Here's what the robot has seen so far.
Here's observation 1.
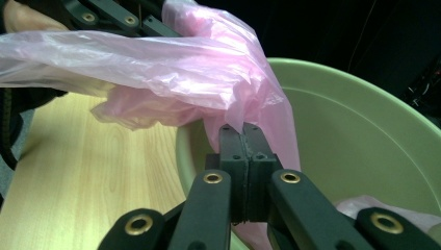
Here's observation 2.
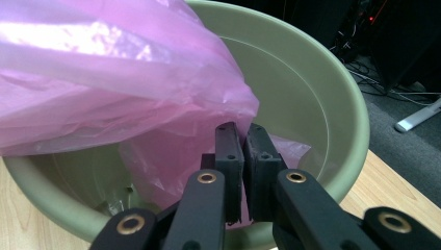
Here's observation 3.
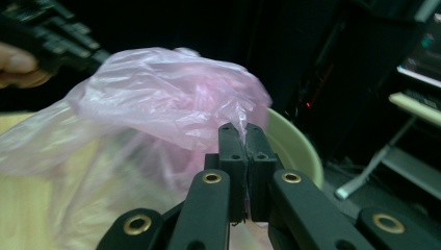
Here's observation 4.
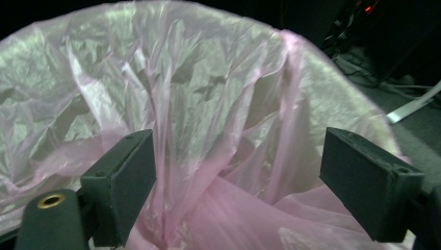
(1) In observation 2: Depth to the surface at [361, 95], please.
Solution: ~0.152 meters
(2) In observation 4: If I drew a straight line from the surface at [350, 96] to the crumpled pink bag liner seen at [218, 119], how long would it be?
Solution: ~0.081 meters
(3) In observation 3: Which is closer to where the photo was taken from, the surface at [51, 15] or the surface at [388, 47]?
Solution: the surface at [51, 15]
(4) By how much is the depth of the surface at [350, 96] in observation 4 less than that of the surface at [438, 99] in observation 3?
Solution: 1.180 meters
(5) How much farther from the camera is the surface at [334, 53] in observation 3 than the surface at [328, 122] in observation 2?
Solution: 1.570 meters
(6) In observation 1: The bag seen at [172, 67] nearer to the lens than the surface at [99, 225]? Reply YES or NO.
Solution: YES
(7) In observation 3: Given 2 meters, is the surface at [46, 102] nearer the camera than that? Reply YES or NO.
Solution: YES
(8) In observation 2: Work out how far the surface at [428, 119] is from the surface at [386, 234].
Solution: ~1.888 meters
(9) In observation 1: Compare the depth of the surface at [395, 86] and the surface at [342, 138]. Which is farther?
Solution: the surface at [395, 86]
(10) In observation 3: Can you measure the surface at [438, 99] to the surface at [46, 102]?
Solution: ~2.150 meters
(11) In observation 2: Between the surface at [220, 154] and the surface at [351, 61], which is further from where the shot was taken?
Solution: the surface at [351, 61]
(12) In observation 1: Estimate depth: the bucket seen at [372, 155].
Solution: ~0.230 meters
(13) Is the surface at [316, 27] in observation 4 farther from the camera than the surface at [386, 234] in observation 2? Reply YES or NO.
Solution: YES
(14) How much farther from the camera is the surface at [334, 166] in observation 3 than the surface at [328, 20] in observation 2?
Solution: 0.534 meters
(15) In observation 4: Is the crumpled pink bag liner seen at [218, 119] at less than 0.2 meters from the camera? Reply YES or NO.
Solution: YES
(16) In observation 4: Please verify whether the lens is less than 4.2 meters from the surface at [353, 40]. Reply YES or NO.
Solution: YES
